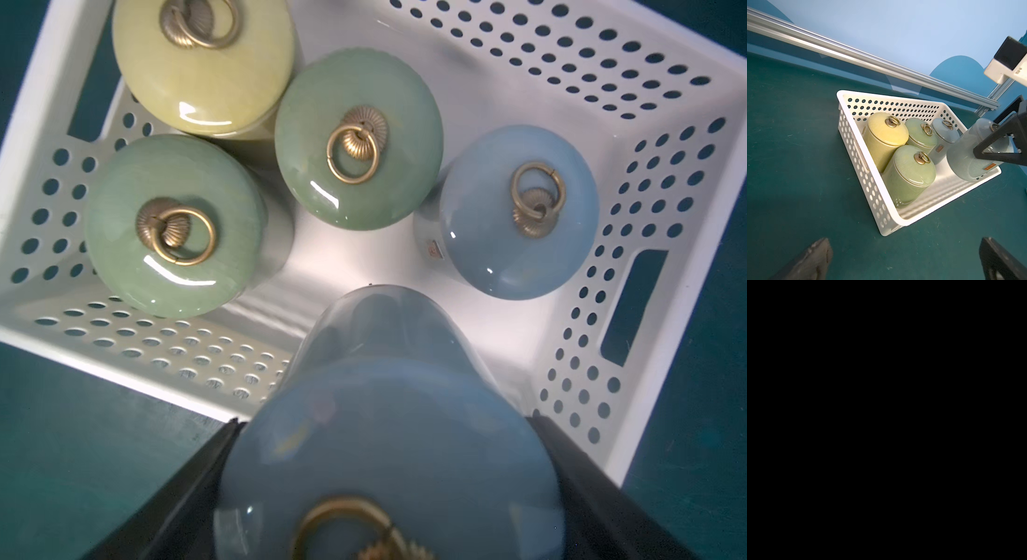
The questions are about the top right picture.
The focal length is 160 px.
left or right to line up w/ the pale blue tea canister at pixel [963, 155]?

Right

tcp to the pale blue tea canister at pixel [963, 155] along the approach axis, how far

7 inches

